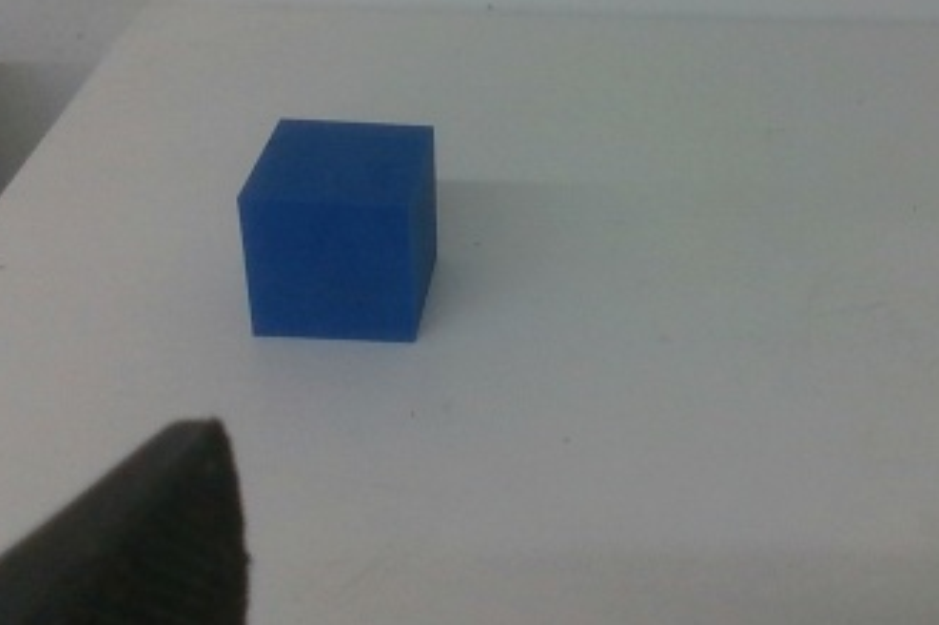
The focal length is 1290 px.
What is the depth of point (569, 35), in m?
0.635
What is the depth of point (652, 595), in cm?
32.6
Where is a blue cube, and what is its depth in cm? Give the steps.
Pixel: (338, 195)
Endpoints: (332, 335), (340, 124)
Apparent size = √((340 - 332)² + (335 - 124)²) = 211 px
Real size ≈ 6.8 cm
Depth = focal length × real size / apparent size = 1290 × 6.8 / 211 = 41.6 cm
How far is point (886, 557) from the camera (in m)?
0.339
